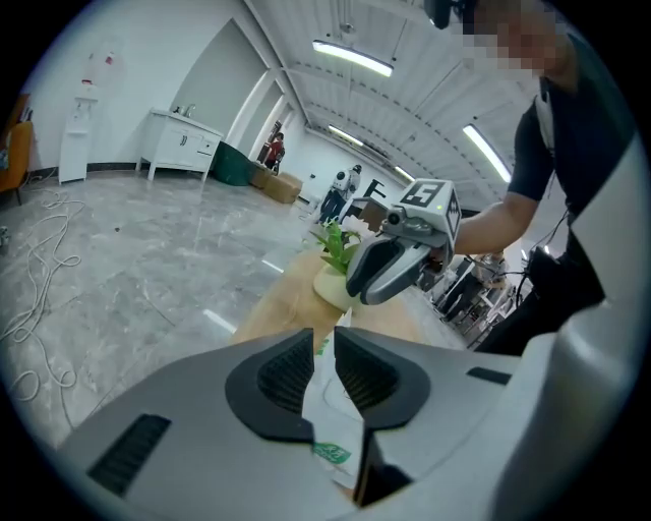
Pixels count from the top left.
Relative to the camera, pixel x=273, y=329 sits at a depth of 21.3 centimeters.
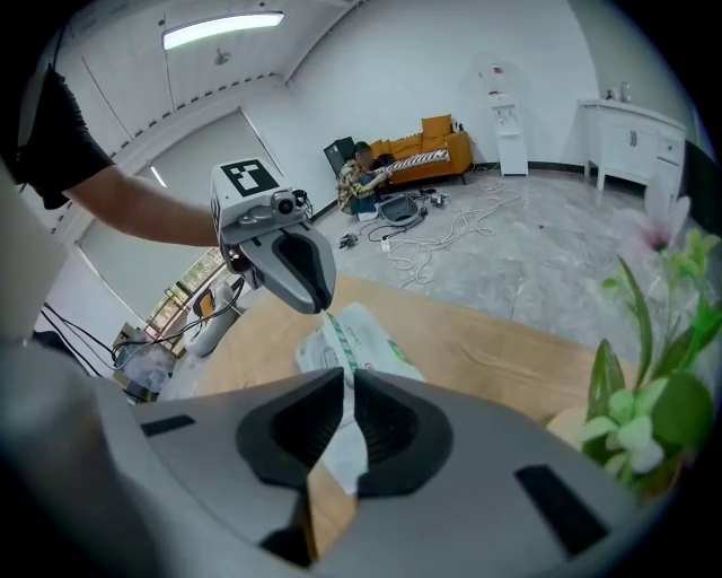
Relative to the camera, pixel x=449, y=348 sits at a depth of 17.3 centimeters.
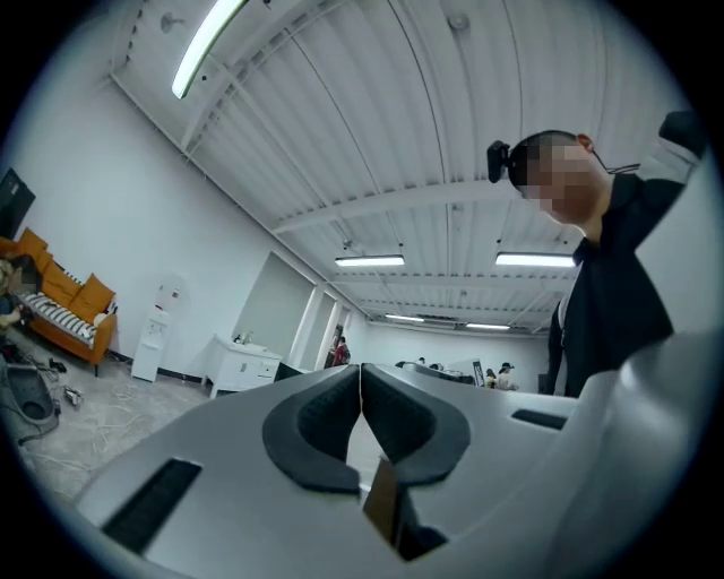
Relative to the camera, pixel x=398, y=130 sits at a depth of 117.2 centimeters.
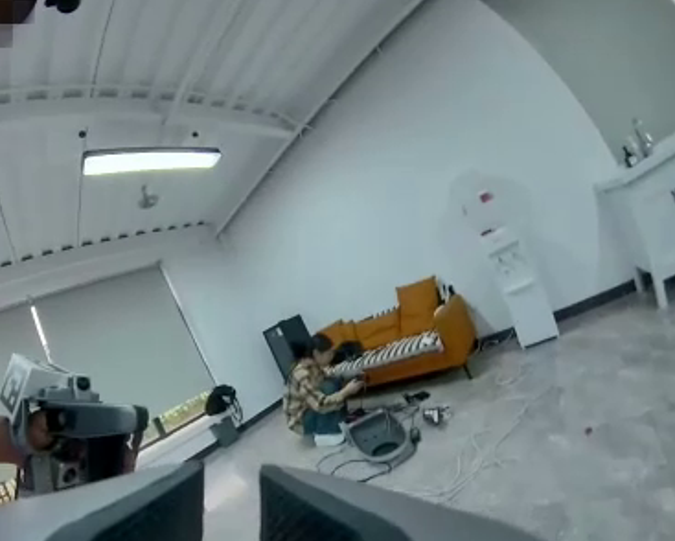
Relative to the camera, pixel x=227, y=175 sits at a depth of 322.9 centimeters.
